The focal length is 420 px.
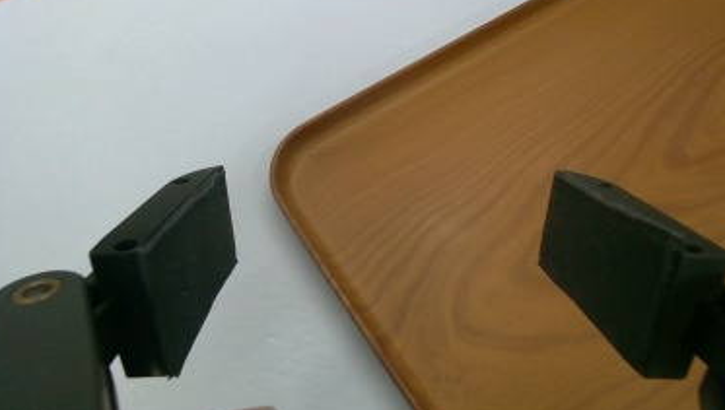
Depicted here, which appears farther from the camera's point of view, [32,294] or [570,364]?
[570,364]

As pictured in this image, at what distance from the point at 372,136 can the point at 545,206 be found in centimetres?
9.5

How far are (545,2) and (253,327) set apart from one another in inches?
10.21

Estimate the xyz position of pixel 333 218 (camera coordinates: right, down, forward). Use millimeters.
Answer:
(-14, 7, 209)

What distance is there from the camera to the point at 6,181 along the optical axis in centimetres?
22.5

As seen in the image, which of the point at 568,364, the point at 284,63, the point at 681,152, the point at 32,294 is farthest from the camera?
the point at 284,63

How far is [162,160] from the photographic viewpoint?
229 mm

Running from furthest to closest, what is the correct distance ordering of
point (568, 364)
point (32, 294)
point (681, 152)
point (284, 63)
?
point (284, 63) > point (681, 152) > point (568, 364) > point (32, 294)

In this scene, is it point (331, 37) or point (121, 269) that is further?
point (331, 37)

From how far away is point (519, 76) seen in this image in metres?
0.246

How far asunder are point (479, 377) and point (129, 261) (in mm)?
150

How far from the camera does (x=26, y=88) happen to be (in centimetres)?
25.4

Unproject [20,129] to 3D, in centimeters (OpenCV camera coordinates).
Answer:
(-19.8, -4.4, 24.0)

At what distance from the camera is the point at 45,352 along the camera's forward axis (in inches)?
2.17

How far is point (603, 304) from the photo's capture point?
88 mm

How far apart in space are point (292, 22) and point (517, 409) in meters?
0.252

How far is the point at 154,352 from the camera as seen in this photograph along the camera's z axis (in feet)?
0.243

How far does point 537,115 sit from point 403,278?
0.121 metres

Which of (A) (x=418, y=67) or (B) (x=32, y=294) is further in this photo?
(A) (x=418, y=67)

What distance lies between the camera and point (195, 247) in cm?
8.7

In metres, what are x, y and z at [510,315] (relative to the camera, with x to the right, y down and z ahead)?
(0.065, 0.049, 0.185)

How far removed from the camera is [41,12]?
28.4 cm

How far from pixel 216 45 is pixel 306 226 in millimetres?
143
